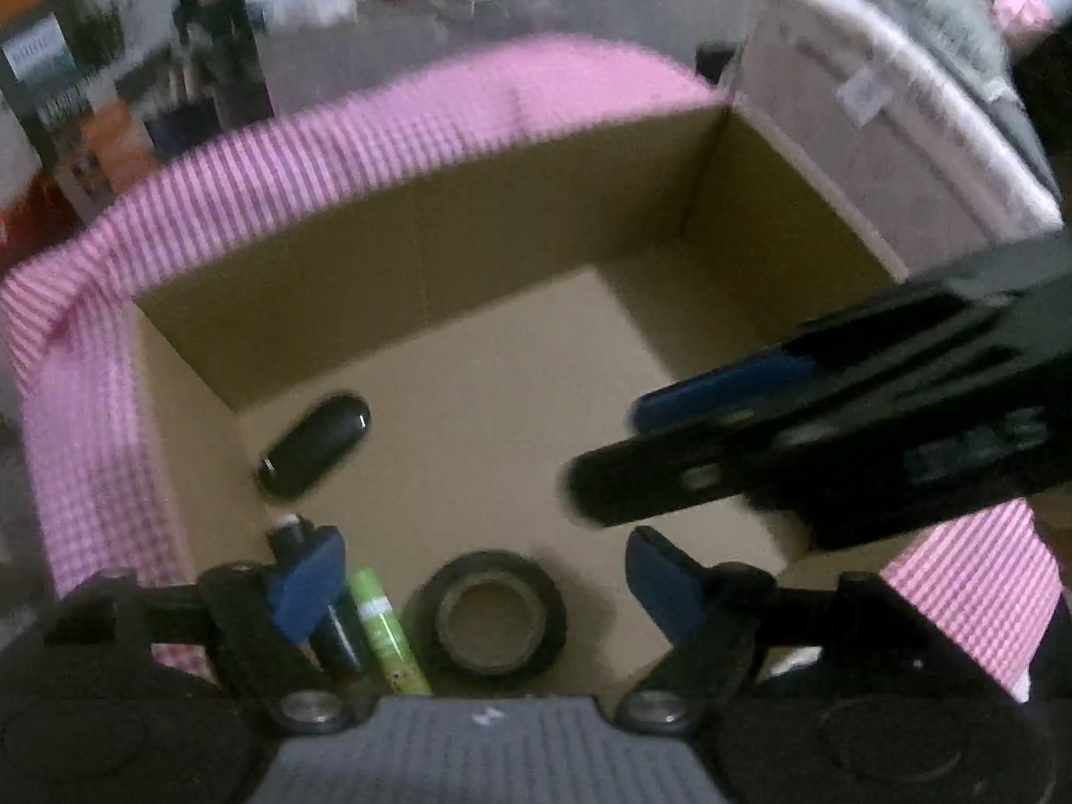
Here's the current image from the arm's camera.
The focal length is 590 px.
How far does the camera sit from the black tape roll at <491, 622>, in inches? The depth is 10.0 inches.
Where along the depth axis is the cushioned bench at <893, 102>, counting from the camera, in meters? Depth: 0.464 meters.
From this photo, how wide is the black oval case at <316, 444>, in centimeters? Something like 3.1 centimeters.
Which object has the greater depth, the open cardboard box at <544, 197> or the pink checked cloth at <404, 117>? That would be the pink checked cloth.
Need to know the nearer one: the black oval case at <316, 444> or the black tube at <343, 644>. The closer one is the black tube.
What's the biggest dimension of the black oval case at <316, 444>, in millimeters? It comes to about 71 millimeters.
